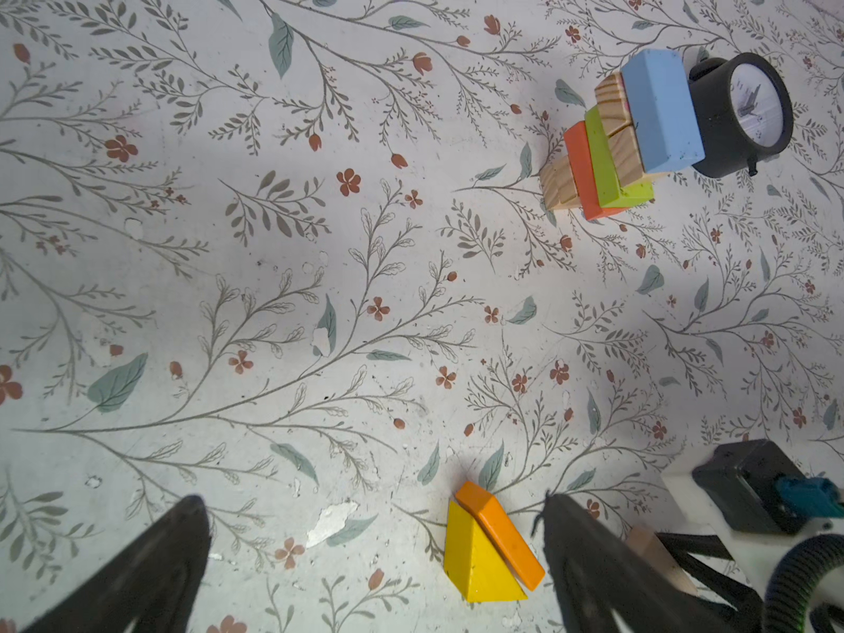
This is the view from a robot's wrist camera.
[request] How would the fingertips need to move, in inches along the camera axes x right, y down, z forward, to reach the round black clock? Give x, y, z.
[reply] [12.4, -9.2, 8.6]
